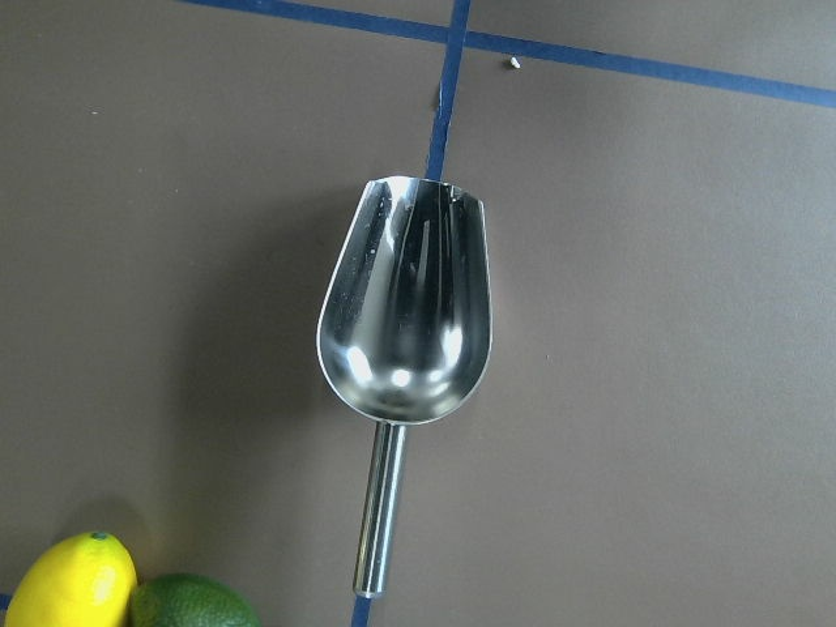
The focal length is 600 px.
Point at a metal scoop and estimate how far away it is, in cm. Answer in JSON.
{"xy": [405, 319], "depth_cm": 35.0}
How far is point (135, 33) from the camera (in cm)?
37.8
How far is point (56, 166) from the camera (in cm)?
38.0
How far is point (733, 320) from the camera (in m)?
0.383
